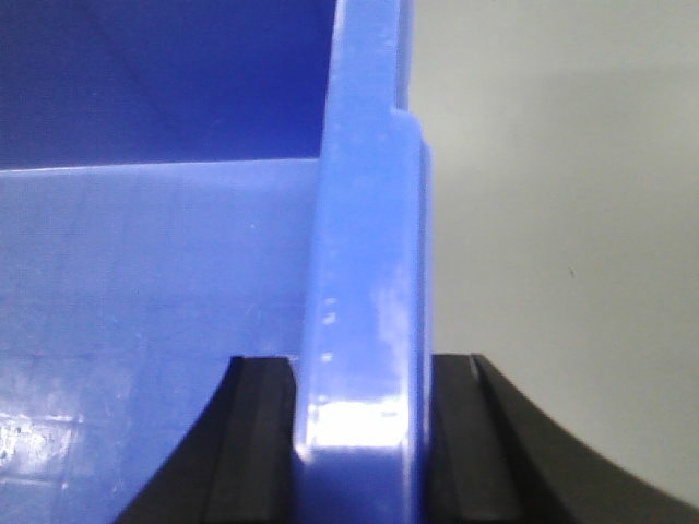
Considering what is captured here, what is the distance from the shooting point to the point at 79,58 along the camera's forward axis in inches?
9.86

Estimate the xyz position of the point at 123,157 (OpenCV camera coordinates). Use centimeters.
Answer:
(-13.1, -5.1, 31.8)

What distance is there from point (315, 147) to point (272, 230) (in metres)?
0.055

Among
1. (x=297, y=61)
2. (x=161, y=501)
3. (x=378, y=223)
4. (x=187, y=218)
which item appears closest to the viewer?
(x=161, y=501)

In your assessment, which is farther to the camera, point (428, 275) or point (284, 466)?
point (428, 275)

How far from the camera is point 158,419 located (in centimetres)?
27.2

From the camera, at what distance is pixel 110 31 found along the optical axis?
0.237 meters

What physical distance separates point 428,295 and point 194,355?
0.684 ft

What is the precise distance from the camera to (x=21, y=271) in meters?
0.319

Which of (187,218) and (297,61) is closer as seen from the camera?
(297,61)

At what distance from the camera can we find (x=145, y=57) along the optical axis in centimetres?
24.5

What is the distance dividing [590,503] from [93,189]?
333 mm

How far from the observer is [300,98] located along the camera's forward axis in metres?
0.262

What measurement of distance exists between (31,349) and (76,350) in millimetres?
28

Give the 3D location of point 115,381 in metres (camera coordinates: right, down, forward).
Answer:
(-0.121, 0.071, 0.281)

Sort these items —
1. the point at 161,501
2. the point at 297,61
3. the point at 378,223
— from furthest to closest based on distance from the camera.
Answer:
the point at 297,61 > the point at 378,223 > the point at 161,501

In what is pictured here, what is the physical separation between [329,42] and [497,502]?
21.1cm

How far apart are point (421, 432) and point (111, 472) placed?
23.5 cm

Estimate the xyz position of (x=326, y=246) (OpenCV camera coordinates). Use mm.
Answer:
(-4, 0, 99)

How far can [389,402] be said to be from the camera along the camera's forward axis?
8.5 centimetres

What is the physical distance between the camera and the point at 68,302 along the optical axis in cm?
30.2

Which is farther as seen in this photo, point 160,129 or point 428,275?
point 160,129

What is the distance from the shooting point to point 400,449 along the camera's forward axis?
0.082m
